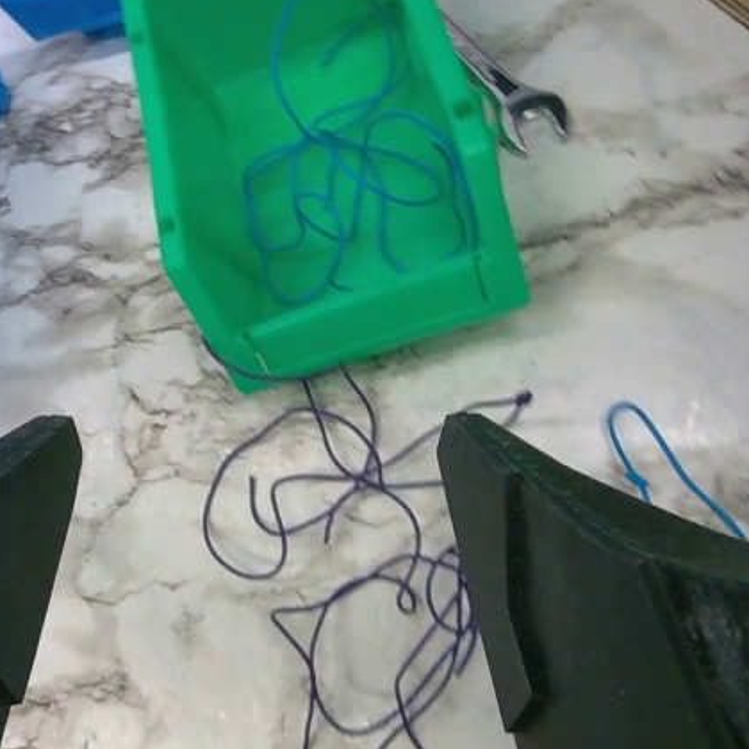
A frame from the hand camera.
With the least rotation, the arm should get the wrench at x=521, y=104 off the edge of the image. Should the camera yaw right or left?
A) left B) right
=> A)
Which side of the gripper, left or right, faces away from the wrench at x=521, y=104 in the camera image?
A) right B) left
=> B)
